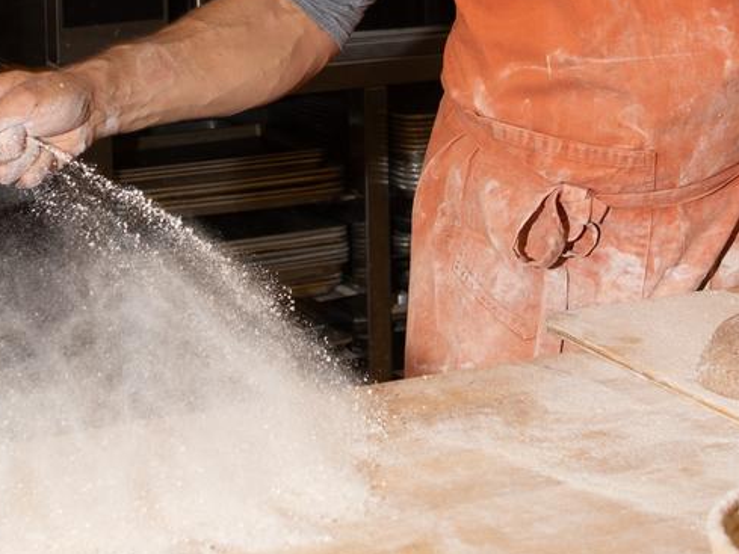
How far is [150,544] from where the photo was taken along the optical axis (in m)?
1.23

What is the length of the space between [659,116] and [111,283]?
4.81 feet

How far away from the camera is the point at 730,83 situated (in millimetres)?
1892

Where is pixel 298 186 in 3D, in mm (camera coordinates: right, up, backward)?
(-143, 182, -3249)

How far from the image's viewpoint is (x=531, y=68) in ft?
6.33

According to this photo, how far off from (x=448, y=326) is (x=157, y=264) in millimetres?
692

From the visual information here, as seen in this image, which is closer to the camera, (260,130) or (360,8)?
(360,8)

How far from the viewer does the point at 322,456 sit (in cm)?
138

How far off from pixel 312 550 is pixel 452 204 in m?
0.89

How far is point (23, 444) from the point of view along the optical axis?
141 cm

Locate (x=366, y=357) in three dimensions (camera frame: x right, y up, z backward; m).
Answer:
(-0.01, -0.17, -3.35)

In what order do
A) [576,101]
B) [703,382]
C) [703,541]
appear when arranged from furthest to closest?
[576,101] > [703,382] > [703,541]

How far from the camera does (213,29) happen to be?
6.20ft

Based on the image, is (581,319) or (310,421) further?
(581,319)

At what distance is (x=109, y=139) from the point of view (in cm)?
309

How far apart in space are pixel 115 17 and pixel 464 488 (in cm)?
190

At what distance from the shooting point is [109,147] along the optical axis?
304cm

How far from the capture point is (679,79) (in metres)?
1.88

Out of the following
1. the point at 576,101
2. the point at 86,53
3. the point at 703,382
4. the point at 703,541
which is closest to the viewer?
the point at 703,541

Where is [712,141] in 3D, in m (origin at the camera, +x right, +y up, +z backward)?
(0.40, 0.16, -1.91)

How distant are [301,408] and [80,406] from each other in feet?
1.40

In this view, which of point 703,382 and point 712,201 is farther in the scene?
point 712,201

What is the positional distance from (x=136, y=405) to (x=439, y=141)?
0.54 metres
